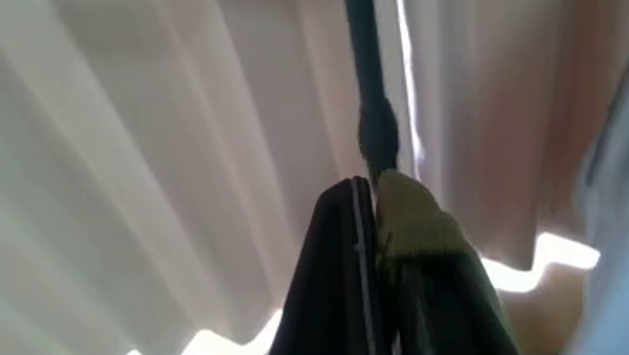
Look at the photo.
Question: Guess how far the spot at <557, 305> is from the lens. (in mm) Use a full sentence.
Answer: Along the camera's viewing axis, the spot at <557, 305> is 1162 millimeters out.

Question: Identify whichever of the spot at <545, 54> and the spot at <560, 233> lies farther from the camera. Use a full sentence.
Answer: Comparing how far the spot at <545, 54> and the spot at <560, 233> are from the camera, the farther is the spot at <560, 233>.

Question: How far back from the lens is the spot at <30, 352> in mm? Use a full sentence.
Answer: The z-distance from the camera to the spot at <30, 352> is 1186 millimeters.

